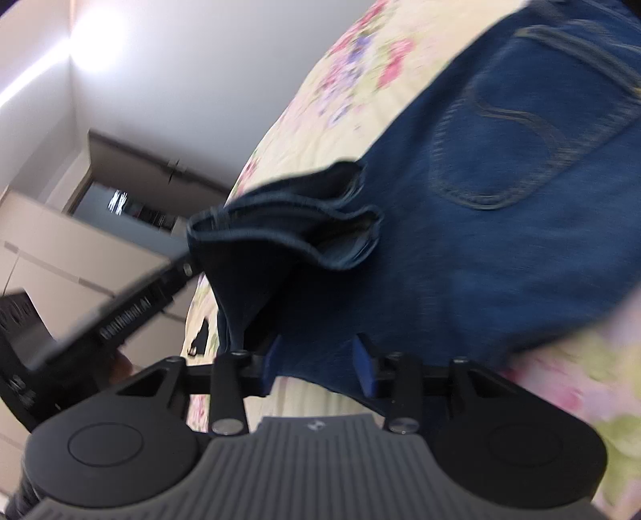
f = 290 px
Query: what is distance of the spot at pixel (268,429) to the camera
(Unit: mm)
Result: approx. 55 mm
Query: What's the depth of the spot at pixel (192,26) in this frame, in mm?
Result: approx. 1431 mm
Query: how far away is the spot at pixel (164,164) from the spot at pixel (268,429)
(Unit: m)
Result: approx. 2.683 m
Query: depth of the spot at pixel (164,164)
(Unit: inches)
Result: approx. 87.3 in
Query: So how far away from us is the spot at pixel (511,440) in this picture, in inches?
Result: approx. 1.8 in
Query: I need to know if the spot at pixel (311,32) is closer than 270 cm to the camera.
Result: yes
